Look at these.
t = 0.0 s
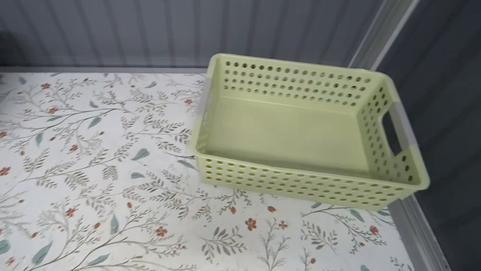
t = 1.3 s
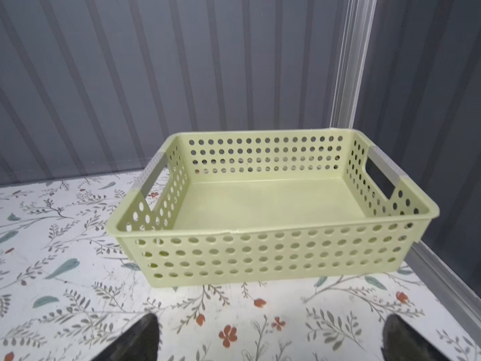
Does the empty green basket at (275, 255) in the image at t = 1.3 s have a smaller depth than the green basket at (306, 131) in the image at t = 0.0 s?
yes

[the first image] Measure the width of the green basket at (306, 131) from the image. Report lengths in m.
about 0.296 m

